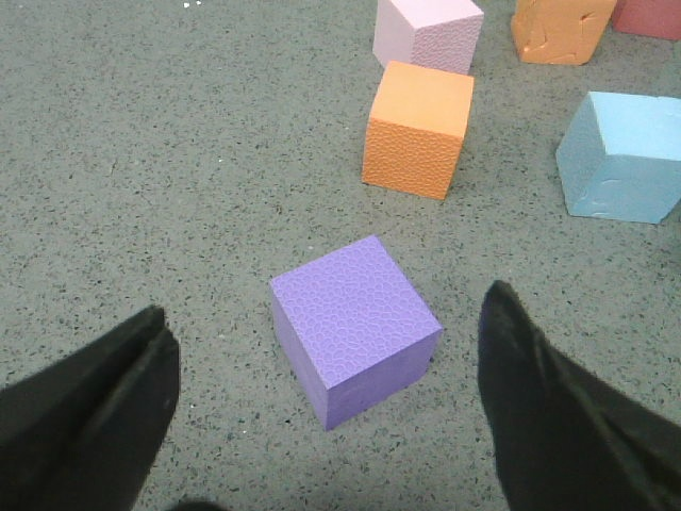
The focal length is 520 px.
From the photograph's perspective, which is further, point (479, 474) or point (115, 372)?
point (479, 474)

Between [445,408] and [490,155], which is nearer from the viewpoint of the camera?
[445,408]

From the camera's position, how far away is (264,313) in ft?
0.99

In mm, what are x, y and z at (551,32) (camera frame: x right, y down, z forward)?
(173, -166, 436)

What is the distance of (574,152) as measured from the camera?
356 mm

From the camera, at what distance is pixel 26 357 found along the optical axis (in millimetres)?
282

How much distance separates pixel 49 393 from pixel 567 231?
1.101 ft

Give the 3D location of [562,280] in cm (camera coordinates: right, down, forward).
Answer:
(13.6, 2.9, 32.5)

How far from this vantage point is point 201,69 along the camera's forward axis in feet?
1.43

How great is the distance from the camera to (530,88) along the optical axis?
0.44 metres

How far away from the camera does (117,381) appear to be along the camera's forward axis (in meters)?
0.09

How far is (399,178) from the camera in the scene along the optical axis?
0.35 meters

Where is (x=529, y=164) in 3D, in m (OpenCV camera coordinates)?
(0.138, -0.051, 0.385)

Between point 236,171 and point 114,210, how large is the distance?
0.08 metres

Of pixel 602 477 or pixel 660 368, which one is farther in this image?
pixel 660 368

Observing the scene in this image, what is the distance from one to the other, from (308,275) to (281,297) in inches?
0.67

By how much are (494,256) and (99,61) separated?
0.35m

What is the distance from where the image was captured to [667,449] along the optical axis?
68 millimetres

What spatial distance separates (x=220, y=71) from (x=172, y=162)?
106 mm

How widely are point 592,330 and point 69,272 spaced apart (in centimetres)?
30.8

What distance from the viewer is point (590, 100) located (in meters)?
0.34

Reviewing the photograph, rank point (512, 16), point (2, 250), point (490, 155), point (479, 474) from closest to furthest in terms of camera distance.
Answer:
1. point (479, 474)
2. point (2, 250)
3. point (490, 155)
4. point (512, 16)

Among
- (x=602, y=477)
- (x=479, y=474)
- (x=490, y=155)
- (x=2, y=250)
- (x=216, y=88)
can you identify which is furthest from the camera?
(x=216, y=88)
